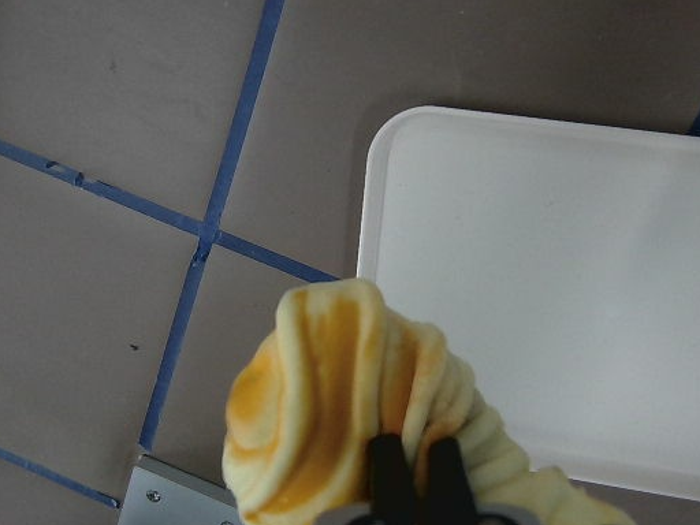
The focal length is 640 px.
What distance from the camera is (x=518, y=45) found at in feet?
1.069

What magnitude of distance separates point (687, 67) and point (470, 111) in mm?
110

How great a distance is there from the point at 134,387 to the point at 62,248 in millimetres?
108

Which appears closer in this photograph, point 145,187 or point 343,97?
point 343,97

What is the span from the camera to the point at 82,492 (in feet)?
1.611

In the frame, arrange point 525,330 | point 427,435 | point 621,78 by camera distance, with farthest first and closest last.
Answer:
point 525,330 → point 621,78 → point 427,435

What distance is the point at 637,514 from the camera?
0.400 metres

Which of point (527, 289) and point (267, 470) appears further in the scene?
point (527, 289)

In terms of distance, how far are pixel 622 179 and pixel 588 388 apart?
129mm

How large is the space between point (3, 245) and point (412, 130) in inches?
11.14

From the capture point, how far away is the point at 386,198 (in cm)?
36.6

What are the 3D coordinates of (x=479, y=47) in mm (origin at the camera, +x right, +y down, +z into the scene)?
(68, -113, 330)

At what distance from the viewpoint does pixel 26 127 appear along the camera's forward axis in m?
0.395

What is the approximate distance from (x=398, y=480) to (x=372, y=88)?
25.6 centimetres

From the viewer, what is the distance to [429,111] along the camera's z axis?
342 mm

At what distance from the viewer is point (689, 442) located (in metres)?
0.380

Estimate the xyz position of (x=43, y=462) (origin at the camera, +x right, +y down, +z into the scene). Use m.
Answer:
(-0.232, 0.152, 0.489)

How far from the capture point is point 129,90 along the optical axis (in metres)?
0.374

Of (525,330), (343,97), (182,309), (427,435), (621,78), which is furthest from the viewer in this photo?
(182,309)

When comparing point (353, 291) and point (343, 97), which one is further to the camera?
point (343, 97)

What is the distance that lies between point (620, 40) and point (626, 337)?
165mm

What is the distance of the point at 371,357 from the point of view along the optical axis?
0.153 metres

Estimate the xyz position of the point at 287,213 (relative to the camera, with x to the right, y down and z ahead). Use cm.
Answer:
(-3.7, -2.9, 38.3)
